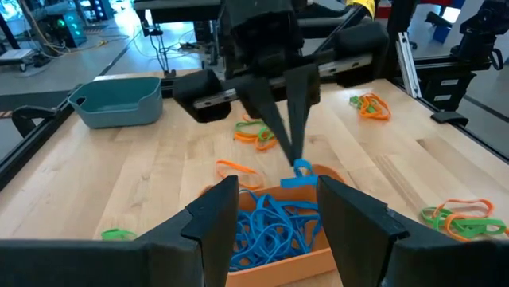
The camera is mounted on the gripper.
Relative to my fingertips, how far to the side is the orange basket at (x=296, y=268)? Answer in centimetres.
Should be 2.2 centimeters to the right.
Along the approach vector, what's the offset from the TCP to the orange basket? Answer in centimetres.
6.7 centimeters along the approach axis.
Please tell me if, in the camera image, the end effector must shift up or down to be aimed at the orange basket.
I'd say down.
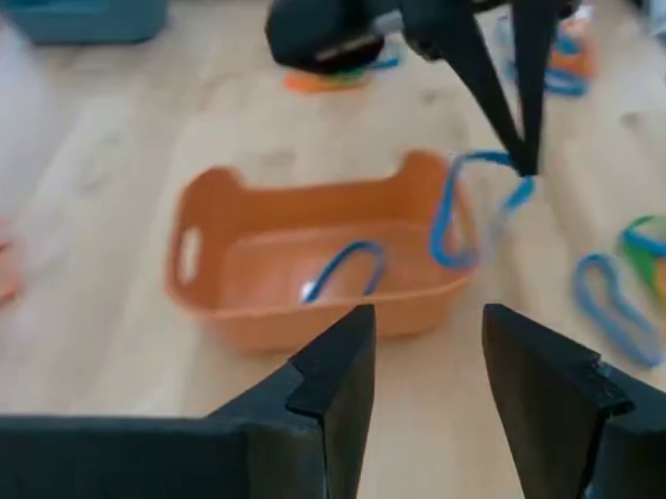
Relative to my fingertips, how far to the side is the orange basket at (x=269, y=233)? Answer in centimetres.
Should be 8.9 centimeters to the left.
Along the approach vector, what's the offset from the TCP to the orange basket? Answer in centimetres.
18.3 centimeters along the approach axis.
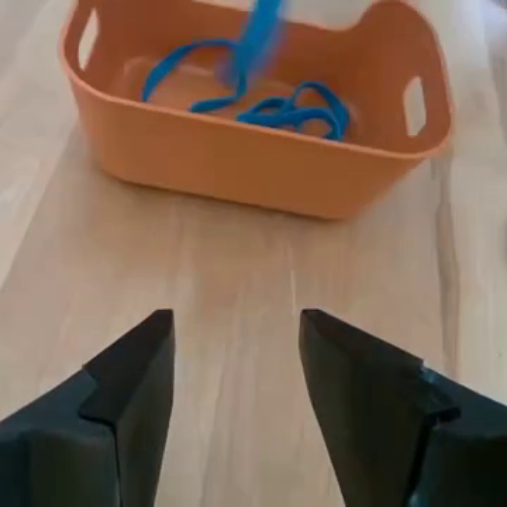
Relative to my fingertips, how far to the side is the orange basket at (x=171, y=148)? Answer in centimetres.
Should be 2.0 centimeters to the left.
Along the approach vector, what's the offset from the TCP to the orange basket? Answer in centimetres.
8.3 centimeters along the approach axis.
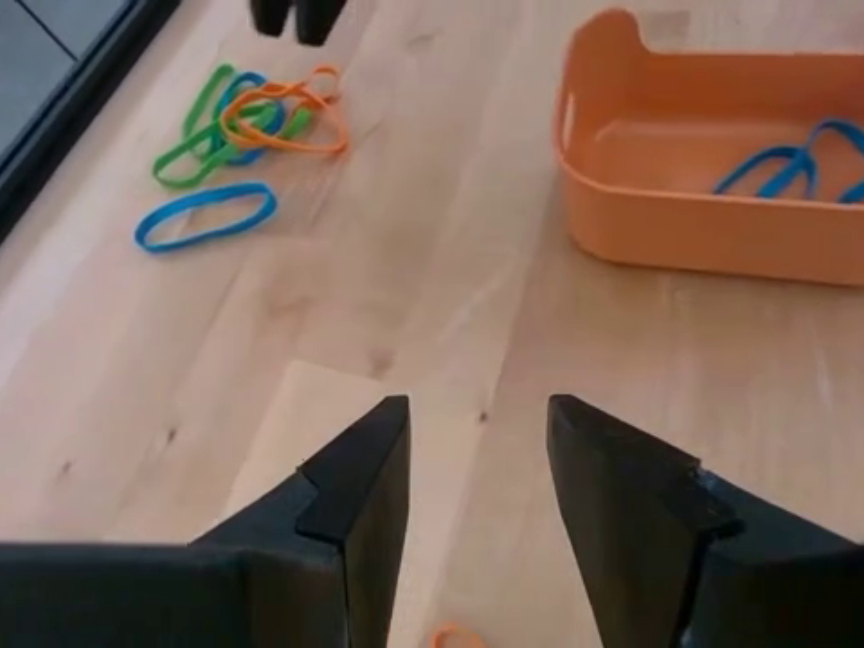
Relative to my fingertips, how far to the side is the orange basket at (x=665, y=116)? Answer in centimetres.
Should be 10.4 centimeters to the right.
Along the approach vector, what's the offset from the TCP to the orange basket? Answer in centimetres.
19.9 centimeters along the approach axis.
